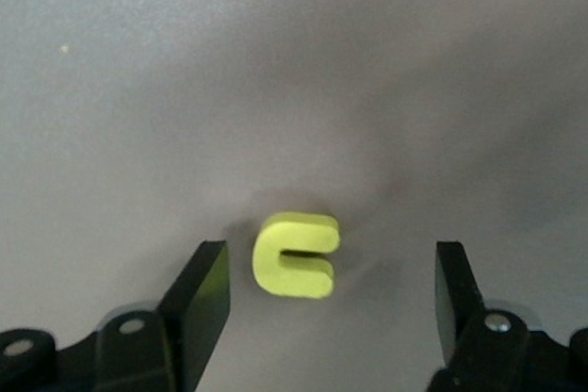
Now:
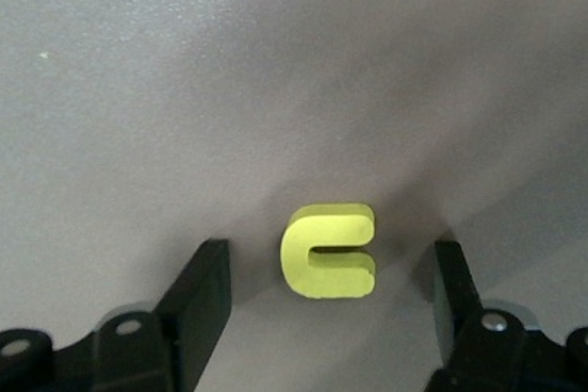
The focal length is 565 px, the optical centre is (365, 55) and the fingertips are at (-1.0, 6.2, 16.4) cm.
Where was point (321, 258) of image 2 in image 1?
[288, 260]
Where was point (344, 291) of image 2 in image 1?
[306, 291]
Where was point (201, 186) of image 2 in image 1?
[190, 189]
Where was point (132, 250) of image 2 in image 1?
[125, 249]
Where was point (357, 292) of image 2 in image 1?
[317, 293]
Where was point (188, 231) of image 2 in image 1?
[176, 231]
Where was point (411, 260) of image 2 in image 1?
[365, 268]
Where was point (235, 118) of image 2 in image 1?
[230, 128]
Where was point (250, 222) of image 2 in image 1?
[229, 223]
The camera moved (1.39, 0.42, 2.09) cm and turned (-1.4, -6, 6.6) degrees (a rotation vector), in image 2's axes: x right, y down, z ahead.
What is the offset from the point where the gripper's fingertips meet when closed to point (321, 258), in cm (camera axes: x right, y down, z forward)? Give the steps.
Match in image 1: (288, 260)
Lens distortion: small
With the camera's turn undone = (288, 260) rotated by (1.4, 6, -6.6) degrees = (371, 247)
Shift in x = 371 − 321 = 50 px
Pixels from centre = 371 − 365 = 6 px
Depth = (focal length × move right − pixels from centre × move ahead) / shift = (565 × 1.39 − 6 × 2.09) / 50 = (785.35 − 12.54) / 50 = 772.81 / 50 = 15.5 cm
Right of the camera = (x − centre x) × depth / focal length = (321 − 365) × 15.5 / 565 = -1.2 cm
Down from the camera = (y − centre y) × depth / focal length = (258 − 55) × 15.5 / 565 = 5.6 cm
Offset = (right, down, depth) − fingertips = (-1.2, 5.6, 15.5) − (-1.0, 6.2, 16.4) = (-0.2, -0.6, -0.9) cm
Between the fingers? yes
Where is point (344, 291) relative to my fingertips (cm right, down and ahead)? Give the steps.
Match in image 1: (306, 291)
Lens distortion: small
With the camera's turn undone = (306, 291) rotated by (1.4, 6, -6.6) degrees = (392, 276)
Shift in x = 392 − 344 = 48 px
Pixels from centre = 392 − 365 = 27 px
Depth = (focal length × move right − pixels from centre × move ahead) / shift = (565 × 1.39 − 27 × 2.09) / 48 = (785.35 − 56.43) / 48 = 728.92 / 48 = 15.2 cm
Right of the camera = (x − centre x) × depth / focal length = (344 − 365) × 15.2 / 565 = -0.6 cm
Down from the camera = (y − centre y) × depth / focal length = (291 − 55) × 15.2 / 565 = 6.3 cm
Offset = (right, down, depth) − fingertips = (-0.6, 6.3, 15.2) − (-1.0, 6.2, 16.4) = (0.4, 0.1, -1.2) cm
Between the fingers? yes
